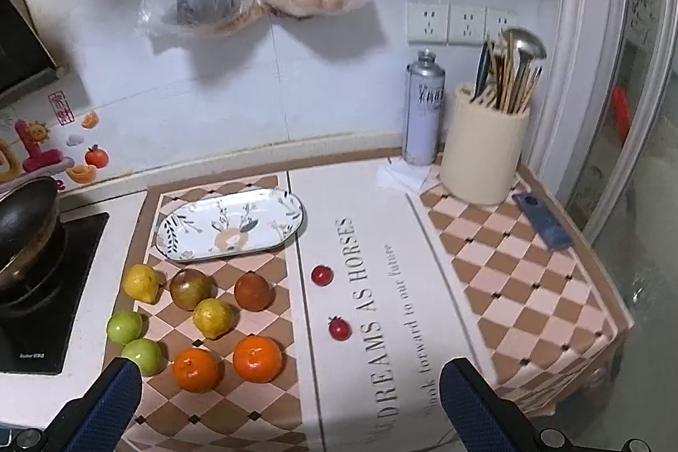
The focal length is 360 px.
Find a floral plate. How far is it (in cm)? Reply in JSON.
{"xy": [255, 220], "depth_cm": 66.3}
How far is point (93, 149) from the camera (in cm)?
70.6
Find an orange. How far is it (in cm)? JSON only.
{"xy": [258, 357], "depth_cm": 44.8}
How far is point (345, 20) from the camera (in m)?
0.561
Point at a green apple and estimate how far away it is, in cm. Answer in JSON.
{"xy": [141, 351], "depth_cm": 47.1}
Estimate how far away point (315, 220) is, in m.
0.655
